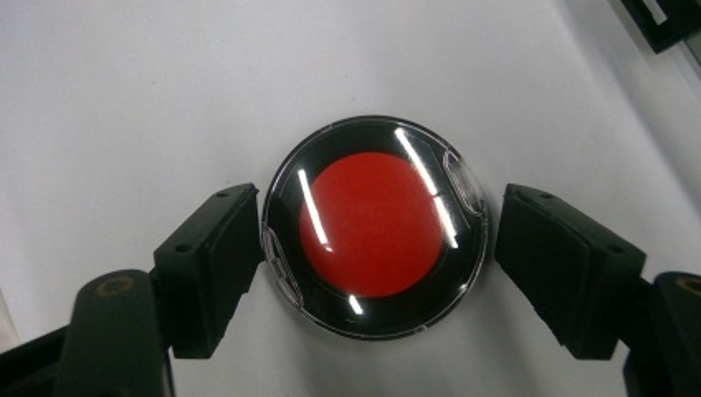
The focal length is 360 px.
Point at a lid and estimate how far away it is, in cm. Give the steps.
Pixel: (376, 209)
Opposite edges: (295, 148), (452, 305)
Size in the image = √((452 - 295)² + (305 - 148)²) = 222 px
Real size ≈ 6.0 cm
Distance = focal length · real size / size in the image = 360 · 6.0 / 222 = 9.7 cm
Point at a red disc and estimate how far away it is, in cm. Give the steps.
Pixel: (371, 237)
Opposite edges: (348, 156), (388, 296)
Size in the image = √((388 - 348)² + (296 - 156)²) = 146 px
Real size ≈ 4.0 cm
Distance = focal length · real size / size in the image = 360 · 4.0 / 146 = 9.9 cm
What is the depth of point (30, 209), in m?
0.116
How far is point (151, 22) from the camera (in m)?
0.117
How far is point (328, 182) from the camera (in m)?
0.100
